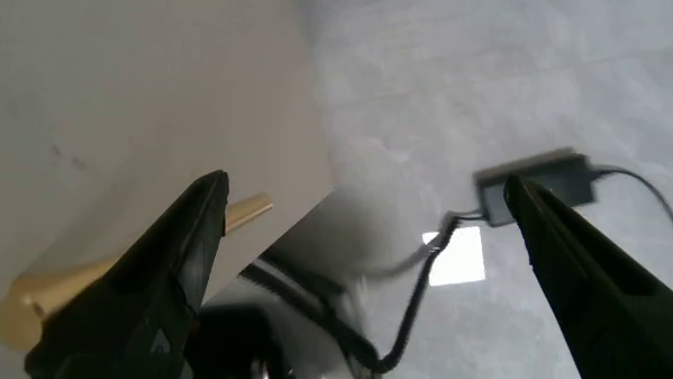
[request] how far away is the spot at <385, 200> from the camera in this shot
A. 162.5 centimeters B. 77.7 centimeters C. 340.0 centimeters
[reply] B. 77.7 centimeters
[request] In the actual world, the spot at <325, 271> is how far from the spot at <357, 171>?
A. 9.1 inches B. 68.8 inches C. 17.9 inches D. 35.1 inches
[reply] A. 9.1 inches
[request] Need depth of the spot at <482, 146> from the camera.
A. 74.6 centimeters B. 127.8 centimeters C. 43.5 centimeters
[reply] A. 74.6 centimeters
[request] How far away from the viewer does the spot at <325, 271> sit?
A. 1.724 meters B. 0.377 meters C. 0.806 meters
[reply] C. 0.806 meters
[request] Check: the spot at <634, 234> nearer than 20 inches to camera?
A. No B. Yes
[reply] A. No
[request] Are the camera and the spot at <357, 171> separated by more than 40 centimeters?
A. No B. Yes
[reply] B. Yes
